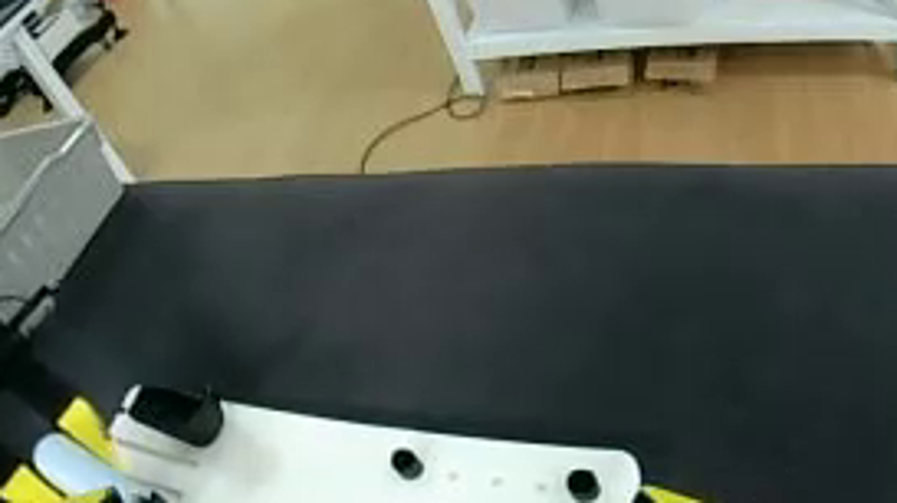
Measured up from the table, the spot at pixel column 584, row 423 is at 0 inches.
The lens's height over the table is 11 inches.
